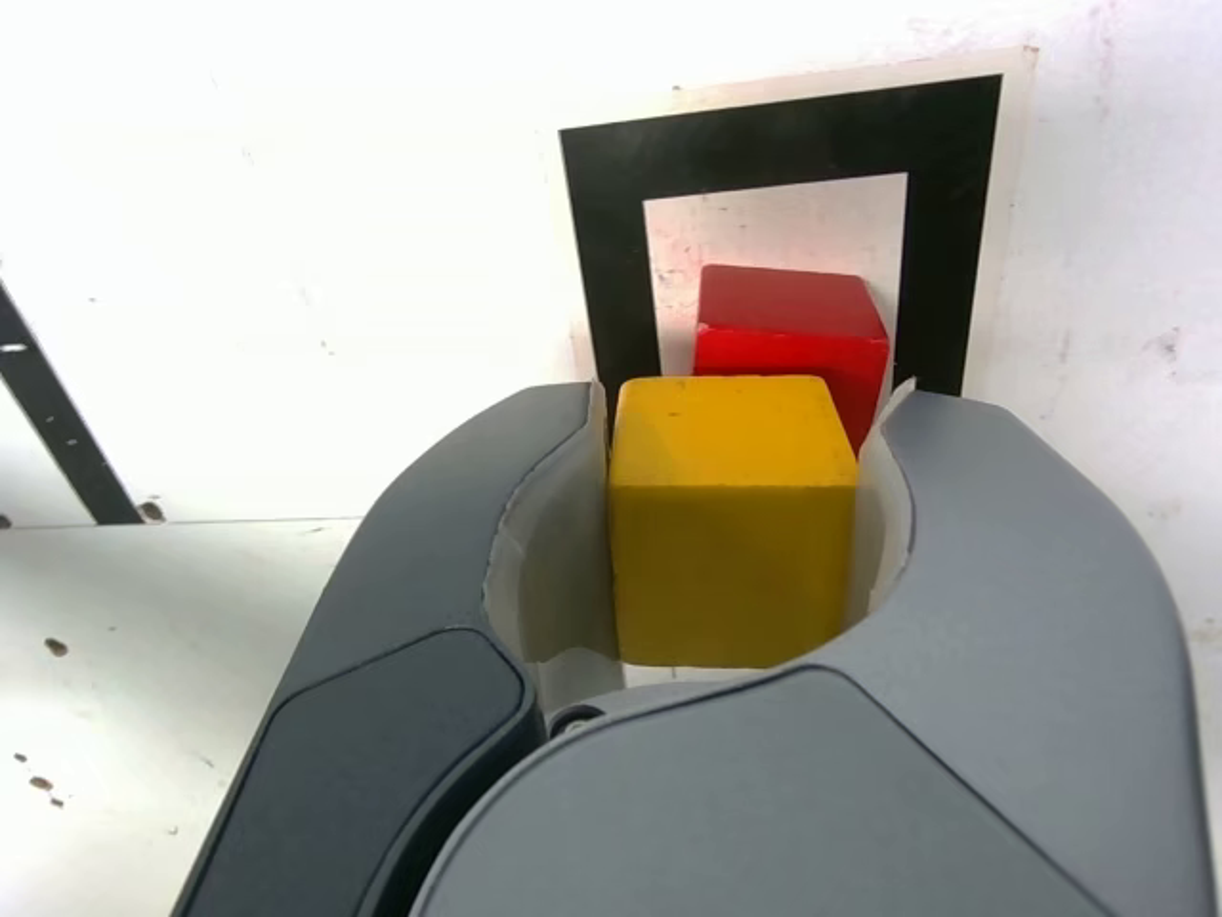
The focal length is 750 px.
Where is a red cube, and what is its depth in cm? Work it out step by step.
Position in the image: (791, 342)
Edge pixels: (696, 347), (888, 367)
Size in the image = sqrt((888 - 696)^2 + (367 - 347)^2) = 193 px
Physical size ≈ 3.9 cm
Distance from the camera = focal length * physical size / size in the image = 750 * 3.9 / 193 = 15.2 cm
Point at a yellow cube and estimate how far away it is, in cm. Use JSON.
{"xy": [730, 516], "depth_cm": 11.3}
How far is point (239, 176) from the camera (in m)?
0.189
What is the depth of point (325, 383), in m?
0.221
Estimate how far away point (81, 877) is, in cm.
42.2
